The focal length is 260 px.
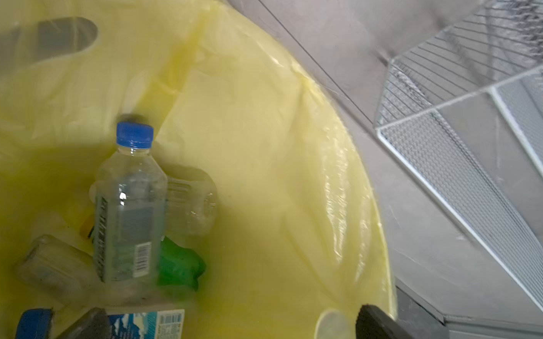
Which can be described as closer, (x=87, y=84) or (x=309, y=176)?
(x=87, y=84)

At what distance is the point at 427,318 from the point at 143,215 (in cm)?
86.3

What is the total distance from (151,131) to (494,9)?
30.8 centimetres

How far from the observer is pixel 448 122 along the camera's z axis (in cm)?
36.9

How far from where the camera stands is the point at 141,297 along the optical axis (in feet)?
0.77

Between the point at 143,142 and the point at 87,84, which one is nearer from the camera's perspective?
the point at 87,84

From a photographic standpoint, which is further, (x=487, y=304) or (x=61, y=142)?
(x=487, y=304)

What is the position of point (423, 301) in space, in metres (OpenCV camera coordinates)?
(0.431, 0.360, 0.812)

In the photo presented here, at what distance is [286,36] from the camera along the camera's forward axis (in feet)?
1.11

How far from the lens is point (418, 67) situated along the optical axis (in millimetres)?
330

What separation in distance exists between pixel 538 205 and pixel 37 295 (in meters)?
0.67

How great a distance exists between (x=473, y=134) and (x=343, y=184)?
0.899ft

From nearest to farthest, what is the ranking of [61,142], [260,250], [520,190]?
[61,142] → [260,250] → [520,190]

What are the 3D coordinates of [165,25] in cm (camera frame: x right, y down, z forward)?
(-6.5, -8.2, 15.2)

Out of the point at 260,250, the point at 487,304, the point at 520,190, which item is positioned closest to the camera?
the point at 260,250

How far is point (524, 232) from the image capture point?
0.48 m

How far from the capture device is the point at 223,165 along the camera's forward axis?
0.890 ft

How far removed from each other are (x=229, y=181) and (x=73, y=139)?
0.15 m

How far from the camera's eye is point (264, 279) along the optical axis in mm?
254

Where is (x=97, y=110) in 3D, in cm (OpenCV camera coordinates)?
(-14.0, -4.5, 19.0)

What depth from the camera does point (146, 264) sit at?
0.776 ft

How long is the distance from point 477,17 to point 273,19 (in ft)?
0.66

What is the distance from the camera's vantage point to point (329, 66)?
1.174ft
